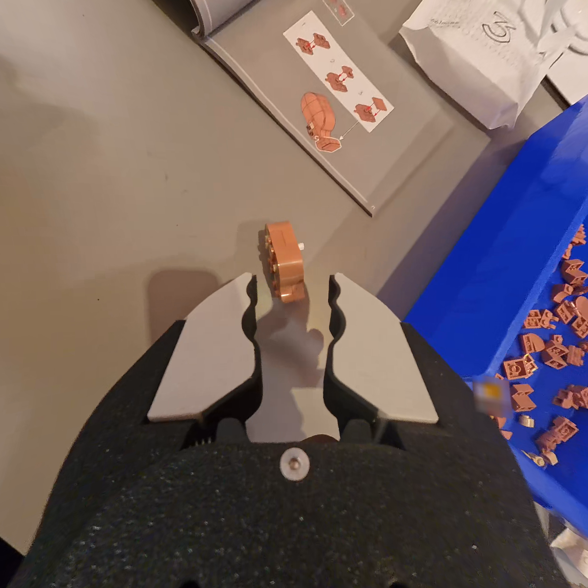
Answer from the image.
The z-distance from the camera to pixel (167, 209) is 0.179 metres.
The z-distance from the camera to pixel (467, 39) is 0.203 metres.
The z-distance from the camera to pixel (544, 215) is 0.136 metres.
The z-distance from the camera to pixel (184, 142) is 0.184 metres.
